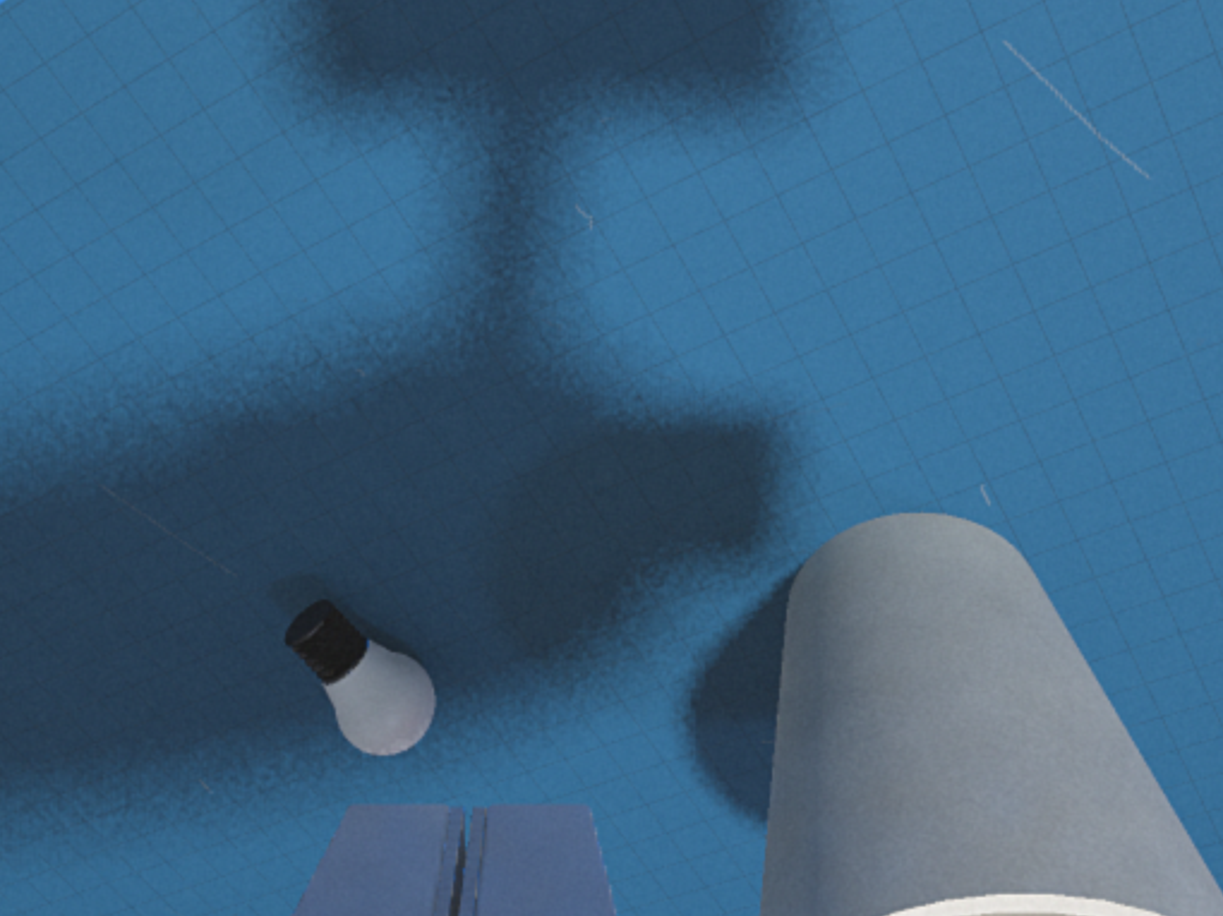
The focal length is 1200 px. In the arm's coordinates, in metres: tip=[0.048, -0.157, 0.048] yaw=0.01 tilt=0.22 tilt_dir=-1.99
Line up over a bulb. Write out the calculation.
Bulb: at (363, 682)
Where the gripper would land: (587, 293)
Offset right in the picture ~ -0.043 m
Offset up in the picture ~ -0.079 m
Picture right, in the arm's axes = (cos(yaw), sin(yaw)) = (cos(0.01), sin(0.01)) = (1.000, 0.010)
Picture up, in the arm's axes = (-sin(yaw), cos(yaw)) = (-0.010, 1.000)
Move = offset right * picture right + offset up * picture up = -0.043 * (1.000, 0.010) + (-0.079) * (-0.010, 1.000) = (-0.042, -0.079) m
Target = tip + move = (0.048, -0.157) + (-0.042, -0.079) = (0.006, -0.236) m
Distance to move = sqrt((-0.042)**2 + (-0.079)**2) = 0.089 m
Already lined up (within 0.02 m)? 0.089 >= 0.02, so no
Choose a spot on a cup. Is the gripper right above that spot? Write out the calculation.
Cup: at (967, 792)
Where the gripper would land: (587, 293)
Offset right in the picture ~ 0.057 m
Offset up in the picture ~ -0.035 m
Picture right, in the arm's axes = (cos(yaw), sin(yaw)) = (cos(0.01), sin(0.01)) = (1.000, 0.010)
Picture up, in the arm's axes = (-sin(yaw), cos(yaw)) = (-0.010, 1.000)
Move = offset right * picture right + offset up * picture up = 0.057 * (1.000, 0.010) + (-0.035) * (-0.010, 1.000) = (0.057, -0.034) m
Target = tip + move = (0.048, -0.157) + (0.057, -0.034) = (0.105, -0.191) m
Distance to move = sqrt(0.057**2 + (-0.034)**2) = 0.066 m
Lined up (within 0.02 m)? 0.066 >= 0.02, so no
